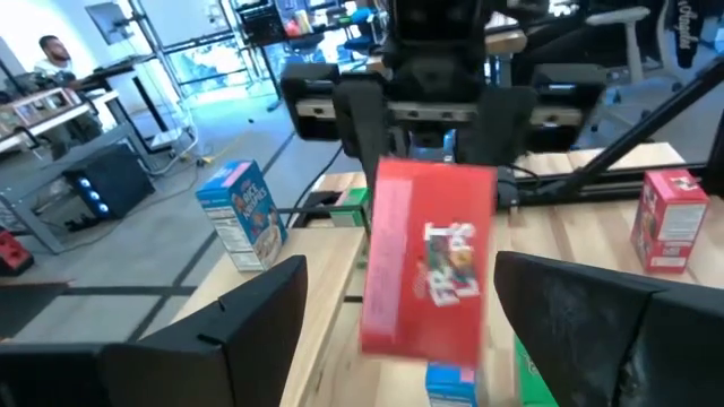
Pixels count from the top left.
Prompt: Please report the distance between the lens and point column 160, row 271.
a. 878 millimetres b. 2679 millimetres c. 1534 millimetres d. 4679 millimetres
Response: b. 2679 millimetres

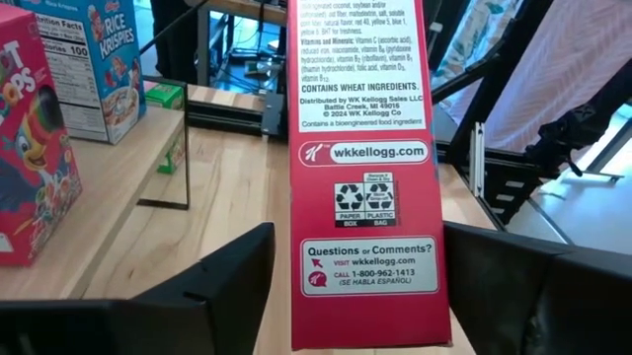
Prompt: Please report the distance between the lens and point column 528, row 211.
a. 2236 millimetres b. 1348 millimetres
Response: a. 2236 millimetres

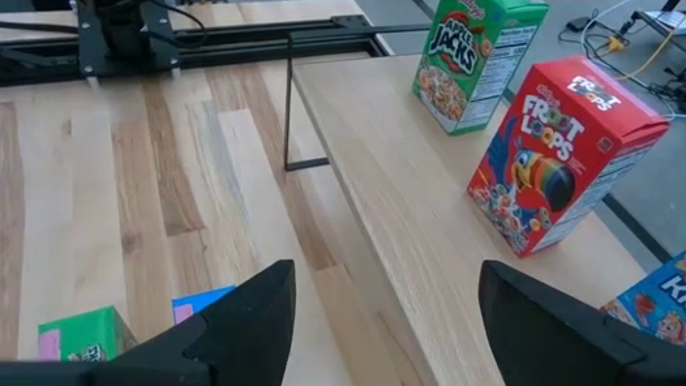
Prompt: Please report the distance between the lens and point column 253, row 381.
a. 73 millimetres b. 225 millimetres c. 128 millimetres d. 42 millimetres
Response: a. 73 millimetres

